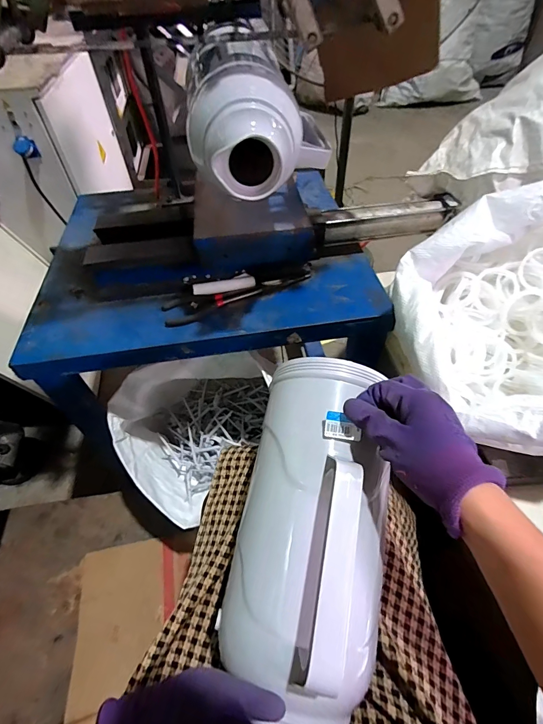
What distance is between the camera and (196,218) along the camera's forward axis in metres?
0.628

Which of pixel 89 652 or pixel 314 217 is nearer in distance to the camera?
pixel 314 217

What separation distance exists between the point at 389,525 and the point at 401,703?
0.166m

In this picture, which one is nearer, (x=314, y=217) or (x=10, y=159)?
(x=314, y=217)

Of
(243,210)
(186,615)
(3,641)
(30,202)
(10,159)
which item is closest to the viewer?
(186,615)

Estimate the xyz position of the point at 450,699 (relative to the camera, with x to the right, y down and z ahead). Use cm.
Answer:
(17.9, 33.7, 35.8)

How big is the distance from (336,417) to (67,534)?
0.873m

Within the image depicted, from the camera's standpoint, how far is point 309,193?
90.9 centimetres

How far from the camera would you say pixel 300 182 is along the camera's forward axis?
92.4cm

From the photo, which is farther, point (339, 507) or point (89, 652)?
point (89, 652)

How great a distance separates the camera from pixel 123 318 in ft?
2.085

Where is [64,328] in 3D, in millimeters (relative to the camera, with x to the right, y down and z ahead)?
(-358, -59, 621)

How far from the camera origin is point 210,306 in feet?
2.092

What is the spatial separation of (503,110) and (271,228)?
0.494 meters

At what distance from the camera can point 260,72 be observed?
1.347ft

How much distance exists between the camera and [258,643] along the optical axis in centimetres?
29.6

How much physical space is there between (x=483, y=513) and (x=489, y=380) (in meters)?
0.275

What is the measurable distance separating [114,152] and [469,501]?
191.9 centimetres

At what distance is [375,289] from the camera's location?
66.7 centimetres

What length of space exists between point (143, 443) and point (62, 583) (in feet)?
1.226

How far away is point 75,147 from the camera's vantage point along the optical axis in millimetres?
1164

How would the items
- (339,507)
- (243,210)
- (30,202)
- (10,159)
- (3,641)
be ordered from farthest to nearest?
(30,202) > (10,159) > (3,641) > (243,210) > (339,507)

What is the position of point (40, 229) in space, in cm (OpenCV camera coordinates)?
(-81.7, -46.8, 126.9)
